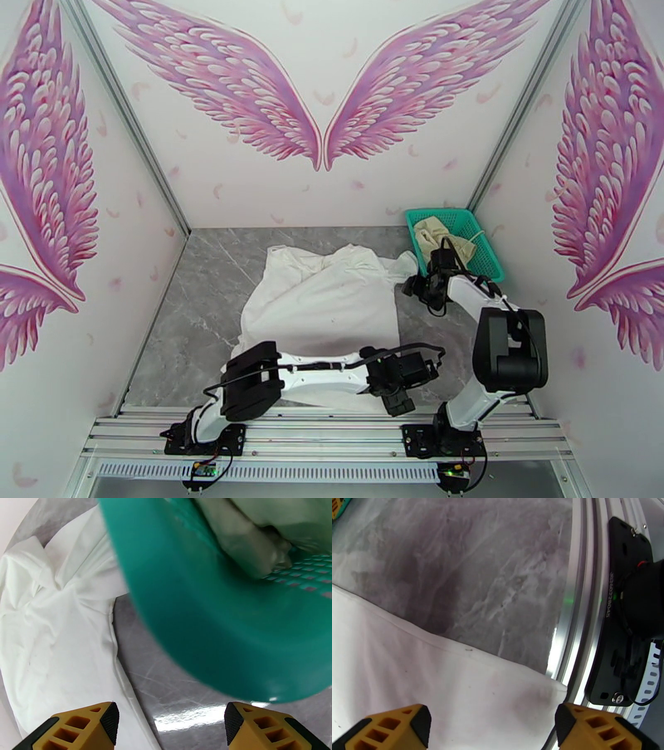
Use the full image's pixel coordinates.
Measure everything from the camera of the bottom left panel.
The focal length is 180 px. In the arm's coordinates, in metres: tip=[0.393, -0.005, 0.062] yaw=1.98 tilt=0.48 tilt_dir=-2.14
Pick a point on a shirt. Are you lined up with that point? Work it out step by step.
Shirt: pixel (54, 622)
Going straight down, the gripper lands at: (191, 678)
Offset right in the picture ≈ -0.168 m
Offset up in the picture ≈ 0.045 m
Picture right, in the arm's axes = (cos(yaw), sin(yaw)) = (cos(1.98), sin(1.98)) = (-0.398, 0.917)
Picture up, in the arm's axes = (-sin(yaw), cos(yaw)) = (-0.917, -0.398)
Move = offset right · picture right + offset up · picture up = -0.168 · (-0.398, 0.917) + 0.045 · (-0.917, -0.398) = (0.026, -0.172) m
New position = tip + move = (0.393, -0.005) + (0.026, -0.172) = (0.419, -0.177) m
Distance to move = √(0.026² + (-0.172)²) = 0.174 m
Lined up (within 0.02 m)? 0.174 ≥ 0.02, so no
